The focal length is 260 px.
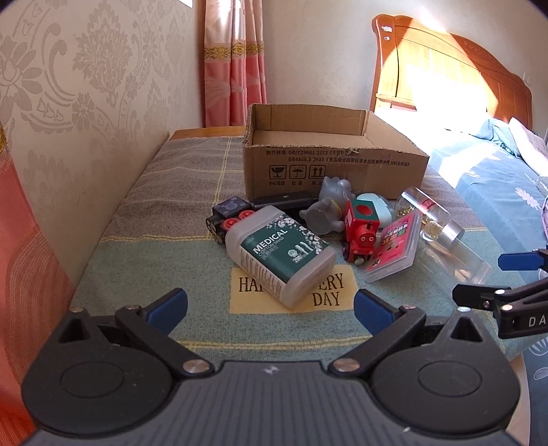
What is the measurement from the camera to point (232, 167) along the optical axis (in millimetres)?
401

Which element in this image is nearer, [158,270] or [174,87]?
[158,270]

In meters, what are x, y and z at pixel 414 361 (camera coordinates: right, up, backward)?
(0.039, -0.035, -0.054)

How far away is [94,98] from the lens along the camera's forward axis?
0.226 meters

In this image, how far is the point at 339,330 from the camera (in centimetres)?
19.7

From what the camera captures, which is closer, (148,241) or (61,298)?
(61,298)

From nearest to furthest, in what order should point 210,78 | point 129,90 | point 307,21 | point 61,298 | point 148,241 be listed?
point 61,298, point 148,241, point 129,90, point 210,78, point 307,21

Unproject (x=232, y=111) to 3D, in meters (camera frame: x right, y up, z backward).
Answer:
(-0.151, 0.467, -0.923)

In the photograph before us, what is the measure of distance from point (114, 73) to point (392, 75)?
1.438 metres

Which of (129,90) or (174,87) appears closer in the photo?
(129,90)

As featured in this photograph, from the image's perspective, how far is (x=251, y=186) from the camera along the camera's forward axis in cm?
31.1

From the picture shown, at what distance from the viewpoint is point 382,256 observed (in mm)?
231

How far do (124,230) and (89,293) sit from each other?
97 mm

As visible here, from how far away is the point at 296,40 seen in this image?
1.164 metres

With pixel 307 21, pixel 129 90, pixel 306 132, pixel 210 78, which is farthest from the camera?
pixel 307 21

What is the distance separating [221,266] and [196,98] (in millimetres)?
772

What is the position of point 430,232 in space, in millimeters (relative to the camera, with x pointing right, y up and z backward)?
(188, -2, -258)

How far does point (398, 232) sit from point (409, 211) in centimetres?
6.1

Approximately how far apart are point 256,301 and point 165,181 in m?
0.230

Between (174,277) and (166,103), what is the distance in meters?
0.460

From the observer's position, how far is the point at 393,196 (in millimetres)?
334

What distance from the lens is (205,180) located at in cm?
36.0

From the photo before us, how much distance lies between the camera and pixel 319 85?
1.356m
